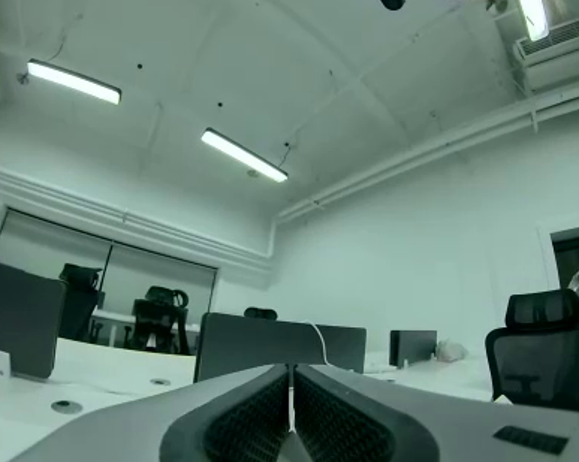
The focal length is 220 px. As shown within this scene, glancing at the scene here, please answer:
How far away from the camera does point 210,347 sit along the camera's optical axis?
56.1cm

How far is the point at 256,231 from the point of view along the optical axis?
417.4 centimetres

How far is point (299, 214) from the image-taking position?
3.806m

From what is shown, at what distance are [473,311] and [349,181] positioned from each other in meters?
2.152

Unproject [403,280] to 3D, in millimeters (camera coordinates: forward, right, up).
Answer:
(2359, 1293, -542)

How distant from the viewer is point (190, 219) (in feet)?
11.287

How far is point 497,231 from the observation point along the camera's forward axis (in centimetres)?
176.3

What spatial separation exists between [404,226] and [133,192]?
12.267ft

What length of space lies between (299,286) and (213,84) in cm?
304.9

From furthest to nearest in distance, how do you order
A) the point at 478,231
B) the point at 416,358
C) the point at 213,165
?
the point at 213,165, the point at 478,231, the point at 416,358

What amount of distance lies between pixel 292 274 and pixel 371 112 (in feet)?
8.730

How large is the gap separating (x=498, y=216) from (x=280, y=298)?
3303mm

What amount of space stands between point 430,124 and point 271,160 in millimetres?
2296

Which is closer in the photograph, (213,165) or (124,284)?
(124,284)

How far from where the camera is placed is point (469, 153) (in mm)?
2210

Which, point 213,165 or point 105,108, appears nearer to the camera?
point 105,108

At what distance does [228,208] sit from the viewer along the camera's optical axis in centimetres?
391.6

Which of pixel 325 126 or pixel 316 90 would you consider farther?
pixel 325 126

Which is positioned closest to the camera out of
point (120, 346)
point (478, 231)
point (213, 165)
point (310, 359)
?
point (310, 359)

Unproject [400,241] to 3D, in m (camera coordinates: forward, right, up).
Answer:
(2.558, 1.330, -0.108)

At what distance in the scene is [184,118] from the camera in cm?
261.2

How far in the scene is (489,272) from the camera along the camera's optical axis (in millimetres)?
1707

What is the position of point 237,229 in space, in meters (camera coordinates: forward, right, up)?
(3.921, -0.919, 0.034)
